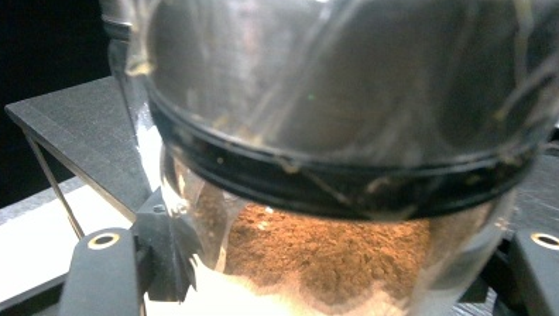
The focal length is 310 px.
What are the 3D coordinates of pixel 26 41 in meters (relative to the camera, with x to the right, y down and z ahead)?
(-0.385, -0.177, 0.460)

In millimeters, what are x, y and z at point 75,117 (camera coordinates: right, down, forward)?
(-177, -35, 263)

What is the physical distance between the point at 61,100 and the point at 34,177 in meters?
0.304

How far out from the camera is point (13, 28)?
0.446 m

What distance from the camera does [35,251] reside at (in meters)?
0.371

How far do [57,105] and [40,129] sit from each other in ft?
0.149

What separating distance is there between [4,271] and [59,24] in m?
0.370

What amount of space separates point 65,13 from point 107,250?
578 mm

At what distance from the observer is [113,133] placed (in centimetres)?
24.0

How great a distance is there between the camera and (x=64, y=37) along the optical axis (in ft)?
1.607

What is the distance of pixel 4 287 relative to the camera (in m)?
0.332

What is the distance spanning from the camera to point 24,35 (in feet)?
1.496

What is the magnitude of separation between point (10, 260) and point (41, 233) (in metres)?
0.042

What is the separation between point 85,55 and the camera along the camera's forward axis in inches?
20.35

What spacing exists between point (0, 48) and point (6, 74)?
0.036 m

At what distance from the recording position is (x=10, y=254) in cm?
36.7

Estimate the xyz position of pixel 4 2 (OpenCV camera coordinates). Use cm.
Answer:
(-39.3, -22.4, 43.4)

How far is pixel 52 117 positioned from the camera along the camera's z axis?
10.35 inches
